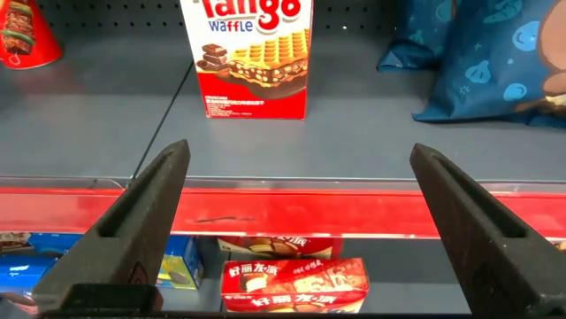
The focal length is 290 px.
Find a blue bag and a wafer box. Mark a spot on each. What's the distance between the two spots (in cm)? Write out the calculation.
Blue bag: pixel (501, 73), depth: about 23.7 cm
Wafer box: pixel (248, 34), depth: about 22.9 cm
Offset in the image plane: about 21.0 cm
Depth offset = 23.7 - 22.9 = 0.8 cm
Straight-line distance = sqrt(offset in the image plane^2 + depth offset^2) = sqrt(21.0^2 + 0.8^2) = 21.0 cm
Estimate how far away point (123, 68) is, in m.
0.37
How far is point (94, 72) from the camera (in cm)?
36.2
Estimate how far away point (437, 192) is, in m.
0.10
